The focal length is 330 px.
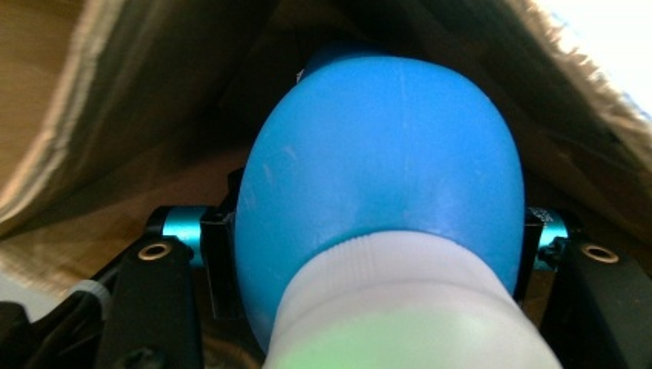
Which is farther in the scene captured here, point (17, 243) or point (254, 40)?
point (254, 40)

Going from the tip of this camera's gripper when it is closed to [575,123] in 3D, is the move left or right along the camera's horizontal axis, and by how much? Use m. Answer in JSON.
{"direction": "right", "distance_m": 0.042}

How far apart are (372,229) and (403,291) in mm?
18

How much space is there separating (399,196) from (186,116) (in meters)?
0.117

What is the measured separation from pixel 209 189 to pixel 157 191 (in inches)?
1.04

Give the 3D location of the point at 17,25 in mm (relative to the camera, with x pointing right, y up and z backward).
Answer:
(-119, 61, -128)

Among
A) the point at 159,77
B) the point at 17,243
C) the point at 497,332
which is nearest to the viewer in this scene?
the point at 497,332

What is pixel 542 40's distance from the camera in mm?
53

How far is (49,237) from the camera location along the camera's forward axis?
0.073 metres

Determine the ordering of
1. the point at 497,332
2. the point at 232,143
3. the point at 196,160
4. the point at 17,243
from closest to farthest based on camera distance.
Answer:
the point at 497,332 → the point at 17,243 → the point at 196,160 → the point at 232,143

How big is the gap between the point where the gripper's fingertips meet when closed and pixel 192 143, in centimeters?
8.2

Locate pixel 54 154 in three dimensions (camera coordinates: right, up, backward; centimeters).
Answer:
(-5.0, 0.6, -6.1)

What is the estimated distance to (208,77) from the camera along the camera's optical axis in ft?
0.470

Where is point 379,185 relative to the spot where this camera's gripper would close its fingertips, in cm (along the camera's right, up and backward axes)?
(0.1, 0.7, 4.6)

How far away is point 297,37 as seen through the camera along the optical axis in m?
0.196

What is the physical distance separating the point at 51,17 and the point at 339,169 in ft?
0.542

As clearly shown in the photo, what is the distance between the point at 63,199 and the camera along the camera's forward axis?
81 millimetres

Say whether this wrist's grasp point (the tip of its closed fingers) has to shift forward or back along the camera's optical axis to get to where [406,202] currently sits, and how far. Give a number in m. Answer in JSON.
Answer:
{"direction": "back", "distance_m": 0.045}

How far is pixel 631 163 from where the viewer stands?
0.209ft

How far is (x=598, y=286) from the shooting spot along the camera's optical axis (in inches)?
2.58

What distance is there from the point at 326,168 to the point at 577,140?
0.059 m

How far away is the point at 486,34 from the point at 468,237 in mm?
42

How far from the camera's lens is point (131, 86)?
0.250ft

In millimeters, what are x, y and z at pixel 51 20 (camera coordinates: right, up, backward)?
(-122, 73, -147)

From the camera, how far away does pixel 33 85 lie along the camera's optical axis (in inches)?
4.32

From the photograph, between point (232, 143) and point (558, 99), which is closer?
point (558, 99)

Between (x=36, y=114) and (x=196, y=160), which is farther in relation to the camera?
(x=196, y=160)
